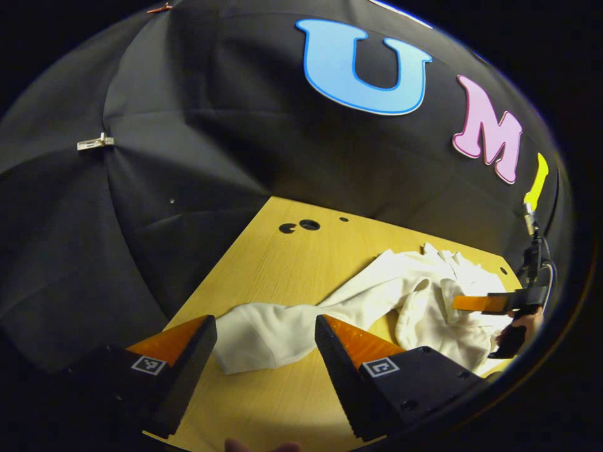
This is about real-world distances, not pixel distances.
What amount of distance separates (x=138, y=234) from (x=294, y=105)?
0.561 m

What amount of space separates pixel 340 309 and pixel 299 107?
477 millimetres

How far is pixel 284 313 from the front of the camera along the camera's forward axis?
24.9 centimetres

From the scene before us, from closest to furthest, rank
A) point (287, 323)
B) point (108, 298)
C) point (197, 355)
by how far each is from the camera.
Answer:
point (197, 355) < point (287, 323) < point (108, 298)

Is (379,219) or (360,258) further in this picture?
(379,219)

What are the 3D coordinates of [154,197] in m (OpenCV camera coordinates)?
(-0.387, -0.091, 0.427)

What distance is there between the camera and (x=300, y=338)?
0.217 m

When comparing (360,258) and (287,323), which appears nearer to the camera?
(287,323)

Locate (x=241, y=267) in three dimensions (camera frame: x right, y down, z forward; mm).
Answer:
(-104, 83, 334)

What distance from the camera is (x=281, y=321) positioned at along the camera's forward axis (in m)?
0.239

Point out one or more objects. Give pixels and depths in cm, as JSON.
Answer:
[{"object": "bench", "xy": [269, 263], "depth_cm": 36.2}]

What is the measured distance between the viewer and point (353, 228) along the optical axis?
543mm

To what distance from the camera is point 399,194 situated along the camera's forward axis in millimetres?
525

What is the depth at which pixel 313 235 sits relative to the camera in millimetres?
482

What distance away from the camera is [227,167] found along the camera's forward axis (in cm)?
51.8

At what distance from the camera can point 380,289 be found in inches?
11.69

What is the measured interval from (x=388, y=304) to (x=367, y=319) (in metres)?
0.051

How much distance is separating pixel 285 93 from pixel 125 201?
51.3 cm
